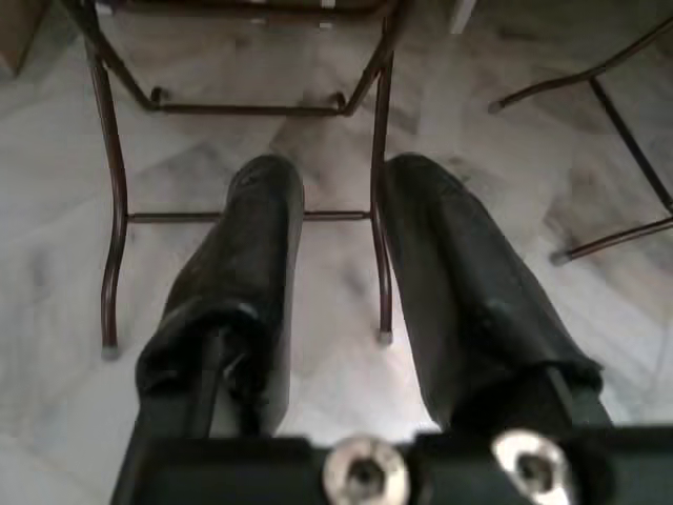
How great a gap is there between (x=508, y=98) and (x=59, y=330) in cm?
114.2

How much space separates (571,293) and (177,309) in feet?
3.14

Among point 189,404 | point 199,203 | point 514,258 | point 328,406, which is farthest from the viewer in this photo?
point 199,203

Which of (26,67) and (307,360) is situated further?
(26,67)

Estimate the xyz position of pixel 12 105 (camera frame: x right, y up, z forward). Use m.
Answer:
(-0.693, 0.302, 0.905)

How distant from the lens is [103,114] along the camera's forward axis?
60.8 centimetres

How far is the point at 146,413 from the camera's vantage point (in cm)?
6.5

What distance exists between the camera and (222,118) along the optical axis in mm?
933

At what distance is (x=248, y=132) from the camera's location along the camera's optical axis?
3.043 ft

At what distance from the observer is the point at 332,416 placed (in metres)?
0.70

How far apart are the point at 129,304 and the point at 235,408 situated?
78.4cm

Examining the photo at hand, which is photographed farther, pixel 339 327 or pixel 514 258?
pixel 339 327

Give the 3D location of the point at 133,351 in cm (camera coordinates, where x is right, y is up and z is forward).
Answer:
(-34.2, -18.3, 71.5)

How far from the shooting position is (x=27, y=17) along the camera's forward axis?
895mm

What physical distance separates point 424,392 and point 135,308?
76.4 centimetres

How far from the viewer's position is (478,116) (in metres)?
1.07

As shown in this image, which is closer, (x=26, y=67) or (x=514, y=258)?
(x=514, y=258)

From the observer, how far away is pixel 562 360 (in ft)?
0.23

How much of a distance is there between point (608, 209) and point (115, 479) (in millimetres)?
1123

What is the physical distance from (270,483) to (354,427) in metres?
0.71

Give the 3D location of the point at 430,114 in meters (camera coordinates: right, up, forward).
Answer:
(0.249, 0.333, 1.057)

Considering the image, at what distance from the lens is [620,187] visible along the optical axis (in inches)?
39.89

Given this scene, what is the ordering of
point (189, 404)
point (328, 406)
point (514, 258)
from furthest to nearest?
point (328, 406) > point (514, 258) > point (189, 404)
